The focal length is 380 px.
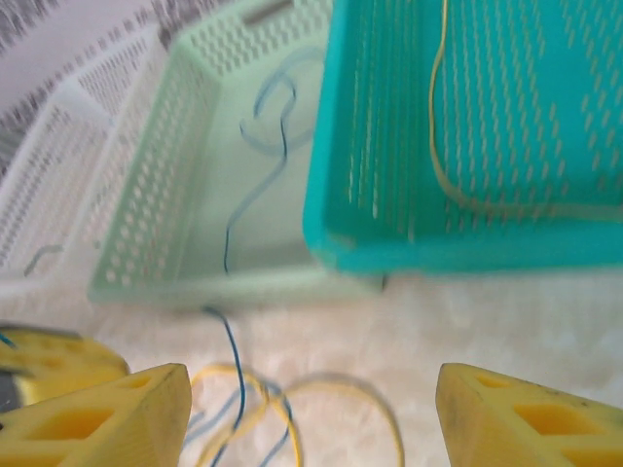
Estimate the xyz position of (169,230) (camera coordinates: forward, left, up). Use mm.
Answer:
(410, 152, 8)

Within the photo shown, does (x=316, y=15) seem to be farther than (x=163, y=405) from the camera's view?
Yes

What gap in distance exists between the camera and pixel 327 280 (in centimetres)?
23.2

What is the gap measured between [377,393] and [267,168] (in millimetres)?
244

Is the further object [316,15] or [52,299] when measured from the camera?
[52,299]

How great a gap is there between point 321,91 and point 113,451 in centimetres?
21.6

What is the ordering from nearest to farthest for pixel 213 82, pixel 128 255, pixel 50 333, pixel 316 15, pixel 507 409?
pixel 507 409 → pixel 50 333 → pixel 128 255 → pixel 316 15 → pixel 213 82

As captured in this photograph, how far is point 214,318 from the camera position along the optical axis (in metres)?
0.35

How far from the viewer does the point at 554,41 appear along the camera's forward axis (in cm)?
27.9

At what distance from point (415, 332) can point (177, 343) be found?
23.1 cm

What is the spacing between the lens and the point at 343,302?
0.29 metres

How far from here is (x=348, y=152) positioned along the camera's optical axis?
0.23 meters

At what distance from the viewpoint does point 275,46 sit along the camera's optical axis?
45.2cm

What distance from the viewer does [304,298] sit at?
29.9cm

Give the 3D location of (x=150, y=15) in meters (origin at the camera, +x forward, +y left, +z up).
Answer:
(0.512, 0.218, 0.301)

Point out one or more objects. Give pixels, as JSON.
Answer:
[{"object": "yellow cable", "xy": [434, 147]}, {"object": "blue cable", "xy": [284, 153]}]

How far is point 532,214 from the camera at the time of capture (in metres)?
0.24

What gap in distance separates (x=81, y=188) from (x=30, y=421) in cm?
60.4
